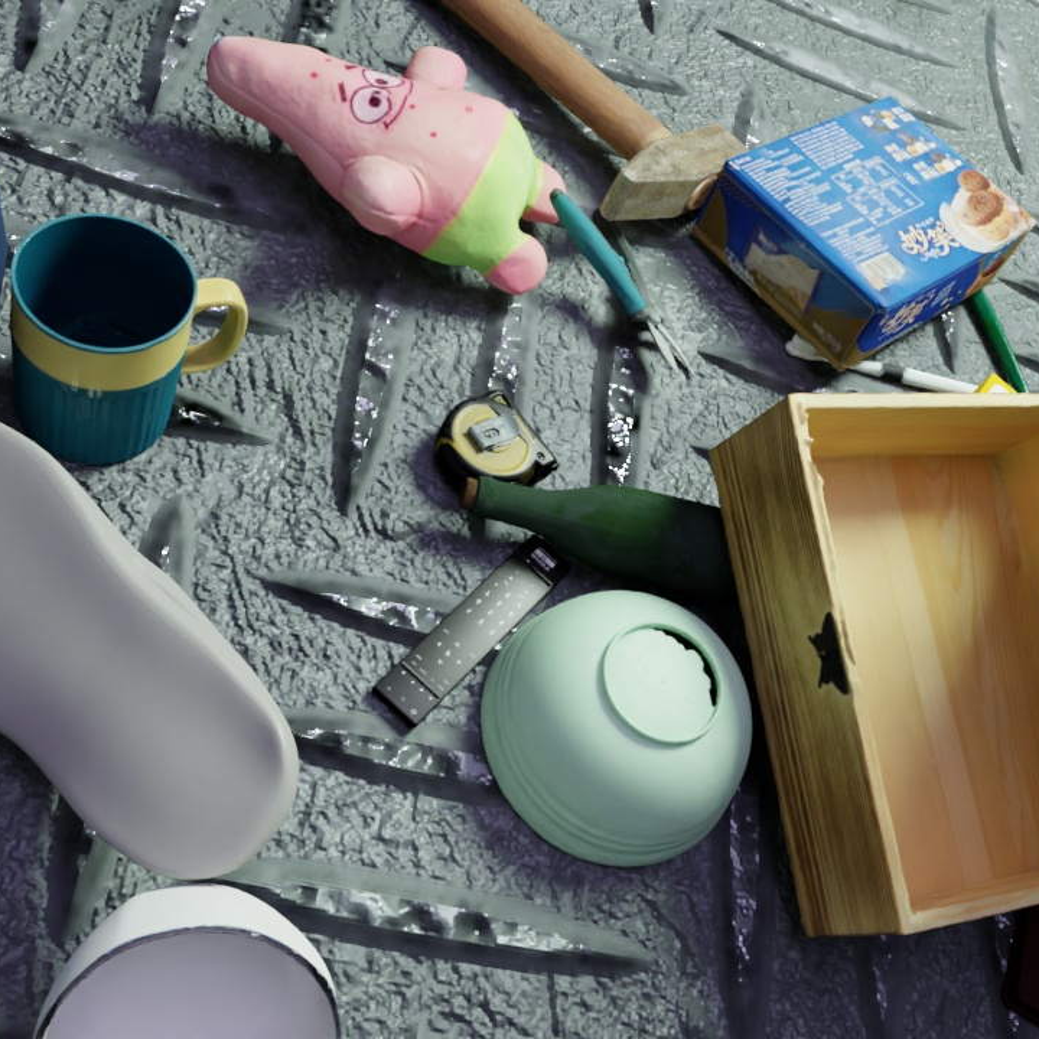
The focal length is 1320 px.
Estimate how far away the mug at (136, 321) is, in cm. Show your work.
Edges: (108, 215), (108, 465)
Actual size ≈ 12.7 cm
Size in pixels = 465 − 215 = 250 px
Depth = focal length × actual size / size in pixels = 1320 × 12.7 / 250 = 67.1 cm
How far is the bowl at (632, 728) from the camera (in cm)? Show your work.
Edges: (615, 589), (615, 867)
Actual size ≈ 14.5 cm
Size in pixels = 867 − 589 = 278 px
Depth = focal length × actual size / size in pixels = 1320 × 14.5 / 278 = 68.8 cm
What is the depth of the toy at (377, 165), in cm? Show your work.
Edges: (235, 36), (524, 293)
Actual size ≈ 23.7 cm
Size in pixels = √((524 − 235)² + (293 − 36)²) = 387 px
Depth = focal length × actual size / size in pixels = 1320 × 23.7 / 387 = 80.8 cm
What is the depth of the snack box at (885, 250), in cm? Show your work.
Edges: (757, 146), (939, 315)
Actual size ≈ 18.0 cm
Size in pixels = √((939 − 757)² + (315 − 146)²) = 248 px
Depth = focal length × actual size / size in pixels = 1320 × 18.0 / 248 = 95.8 cm
